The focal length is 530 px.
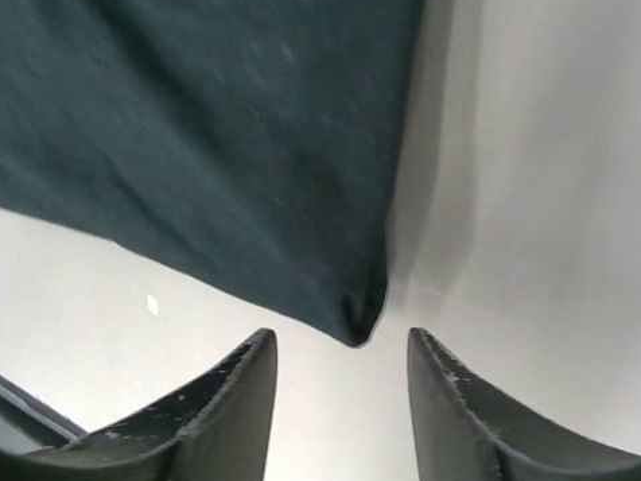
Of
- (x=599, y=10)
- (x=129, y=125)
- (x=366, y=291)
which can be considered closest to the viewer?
(x=599, y=10)

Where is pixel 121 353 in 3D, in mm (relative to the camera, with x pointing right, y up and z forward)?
(-110, -63, 296)

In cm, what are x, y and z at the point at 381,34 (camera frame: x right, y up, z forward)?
(1.8, 6.1, 15.8)

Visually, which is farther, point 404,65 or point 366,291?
point 366,291

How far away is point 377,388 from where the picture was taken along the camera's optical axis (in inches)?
8.41

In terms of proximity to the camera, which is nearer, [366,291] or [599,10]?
[599,10]

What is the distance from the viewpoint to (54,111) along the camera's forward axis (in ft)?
0.811

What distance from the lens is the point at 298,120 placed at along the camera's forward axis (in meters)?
0.174

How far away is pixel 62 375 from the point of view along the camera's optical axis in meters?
0.335

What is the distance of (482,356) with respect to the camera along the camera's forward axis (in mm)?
186

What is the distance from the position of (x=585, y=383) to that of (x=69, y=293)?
26.9cm

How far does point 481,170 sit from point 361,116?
42 millimetres

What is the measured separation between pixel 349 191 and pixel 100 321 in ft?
0.630

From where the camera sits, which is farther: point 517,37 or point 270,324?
point 270,324

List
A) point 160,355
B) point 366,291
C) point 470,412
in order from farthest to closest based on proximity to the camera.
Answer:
point 160,355 > point 366,291 > point 470,412

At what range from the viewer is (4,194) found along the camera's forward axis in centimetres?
29.0

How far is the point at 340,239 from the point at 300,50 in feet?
0.198

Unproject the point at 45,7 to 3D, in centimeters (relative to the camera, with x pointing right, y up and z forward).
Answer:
(-11.4, 9.7, 23.0)

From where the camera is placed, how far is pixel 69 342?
0.321 m

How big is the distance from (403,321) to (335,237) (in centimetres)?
4.7

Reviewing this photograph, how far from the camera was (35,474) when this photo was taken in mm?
40

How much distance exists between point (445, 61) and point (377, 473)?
0.170 metres

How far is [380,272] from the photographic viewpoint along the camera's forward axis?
183mm
